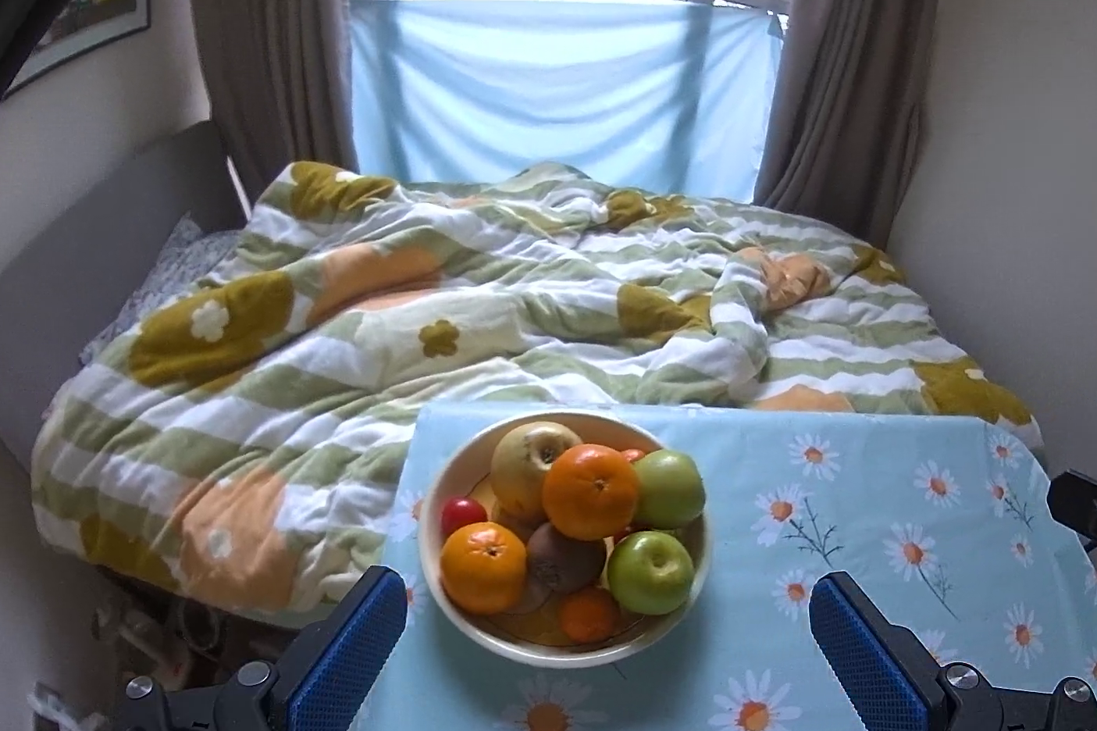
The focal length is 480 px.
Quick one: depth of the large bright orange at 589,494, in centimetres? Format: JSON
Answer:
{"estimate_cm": 27.3}
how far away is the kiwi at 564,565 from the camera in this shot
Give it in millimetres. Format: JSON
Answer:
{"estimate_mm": 280}
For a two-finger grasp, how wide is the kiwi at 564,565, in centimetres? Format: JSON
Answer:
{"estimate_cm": 4.7}
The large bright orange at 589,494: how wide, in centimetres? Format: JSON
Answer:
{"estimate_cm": 5.6}
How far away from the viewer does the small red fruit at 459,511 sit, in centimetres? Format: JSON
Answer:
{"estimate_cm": 31.7}
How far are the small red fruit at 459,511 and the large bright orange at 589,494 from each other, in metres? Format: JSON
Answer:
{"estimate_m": 0.104}
